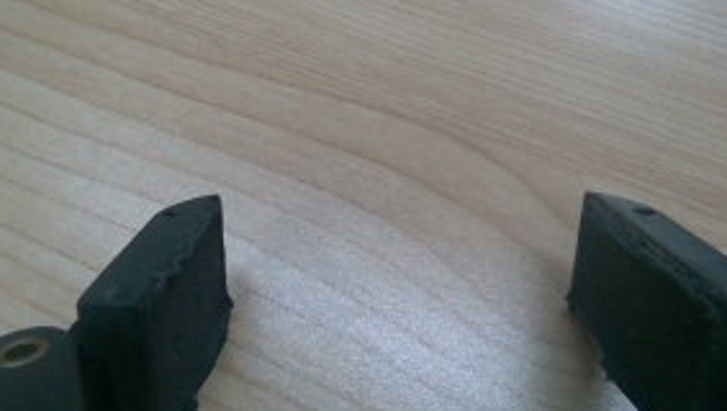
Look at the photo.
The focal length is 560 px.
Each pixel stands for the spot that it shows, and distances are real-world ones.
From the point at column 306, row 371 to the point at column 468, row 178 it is 5.3 centimeters.
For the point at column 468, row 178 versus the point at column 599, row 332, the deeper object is the point at column 468, row 178.
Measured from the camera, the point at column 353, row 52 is 14.1 centimeters away.
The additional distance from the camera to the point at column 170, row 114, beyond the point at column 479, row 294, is 2.0 centimeters.
